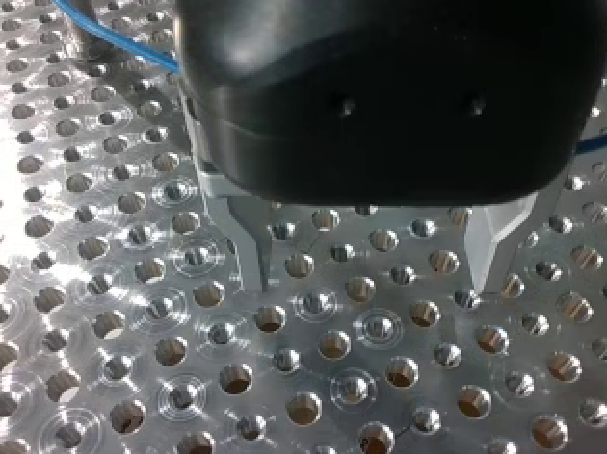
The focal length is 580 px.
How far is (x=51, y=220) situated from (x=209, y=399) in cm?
8.2

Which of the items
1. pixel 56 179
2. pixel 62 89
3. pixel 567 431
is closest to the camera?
pixel 567 431

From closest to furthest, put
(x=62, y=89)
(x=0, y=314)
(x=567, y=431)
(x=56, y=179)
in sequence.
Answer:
(x=567, y=431), (x=0, y=314), (x=56, y=179), (x=62, y=89)

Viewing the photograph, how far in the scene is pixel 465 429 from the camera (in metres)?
0.149

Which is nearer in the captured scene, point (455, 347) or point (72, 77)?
point (455, 347)

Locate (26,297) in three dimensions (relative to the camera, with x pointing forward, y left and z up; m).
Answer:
(0.175, 0.081, -0.021)

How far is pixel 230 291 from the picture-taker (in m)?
0.175

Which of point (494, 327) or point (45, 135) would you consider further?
point (45, 135)

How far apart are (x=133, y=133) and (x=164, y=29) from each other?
62 millimetres

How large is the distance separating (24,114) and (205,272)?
10.1 cm

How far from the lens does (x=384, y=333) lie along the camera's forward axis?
6.52 inches

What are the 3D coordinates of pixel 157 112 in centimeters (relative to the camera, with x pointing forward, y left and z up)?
(22.3, 5.4, 4.3)

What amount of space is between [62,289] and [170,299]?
0.032 meters

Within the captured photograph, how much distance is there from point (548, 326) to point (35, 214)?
162mm

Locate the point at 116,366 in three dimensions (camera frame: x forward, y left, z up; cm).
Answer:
(16.1, 5.1, -3.8)

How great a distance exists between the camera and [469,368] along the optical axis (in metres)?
0.159

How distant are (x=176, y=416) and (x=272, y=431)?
0.025 metres

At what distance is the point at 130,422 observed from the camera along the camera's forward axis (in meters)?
0.156

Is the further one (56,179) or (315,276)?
(56,179)

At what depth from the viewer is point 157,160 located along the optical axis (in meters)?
0.208

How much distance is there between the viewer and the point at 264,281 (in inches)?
6.59

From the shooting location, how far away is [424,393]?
6.09 inches

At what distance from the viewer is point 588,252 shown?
182 mm
